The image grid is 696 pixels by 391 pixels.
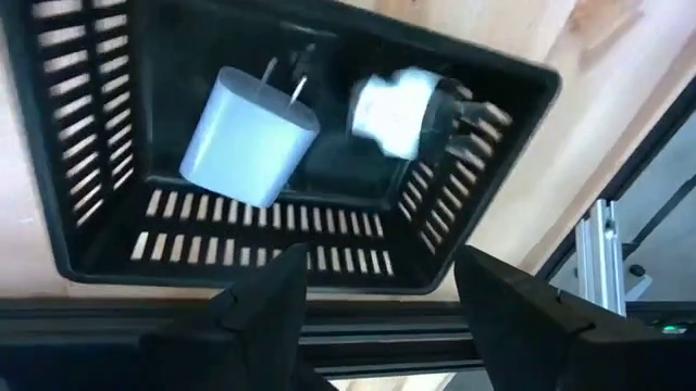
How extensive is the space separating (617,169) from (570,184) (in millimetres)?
33

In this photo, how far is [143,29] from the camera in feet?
0.42

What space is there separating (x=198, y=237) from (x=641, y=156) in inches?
10.60

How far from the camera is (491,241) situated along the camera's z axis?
0.25 m

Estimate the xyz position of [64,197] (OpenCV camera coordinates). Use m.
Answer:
(-0.090, -0.001, 0.109)

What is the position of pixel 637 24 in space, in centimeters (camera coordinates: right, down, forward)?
(13.8, -8.4, 16.8)

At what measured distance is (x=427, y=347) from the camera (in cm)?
29.1

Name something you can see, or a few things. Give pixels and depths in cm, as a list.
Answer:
- white plug charger [245, 137]: 13.4 cm
- white-and-black adapter [402, 109]: 13.6 cm
- black slotted basket [98, 235]: 13.2 cm

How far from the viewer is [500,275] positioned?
8.2cm

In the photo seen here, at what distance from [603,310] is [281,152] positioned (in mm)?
112

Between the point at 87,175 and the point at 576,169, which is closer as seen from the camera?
the point at 87,175

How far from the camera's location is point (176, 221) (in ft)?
0.51

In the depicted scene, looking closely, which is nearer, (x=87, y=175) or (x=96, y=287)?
(x=87, y=175)

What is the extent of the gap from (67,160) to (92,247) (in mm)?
37

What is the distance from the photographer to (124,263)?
134 millimetres

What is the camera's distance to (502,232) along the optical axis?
0.806ft

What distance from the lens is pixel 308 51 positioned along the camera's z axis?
143 millimetres

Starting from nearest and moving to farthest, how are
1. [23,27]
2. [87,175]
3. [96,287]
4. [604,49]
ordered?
1. [23,27]
2. [87,175]
3. [604,49]
4. [96,287]
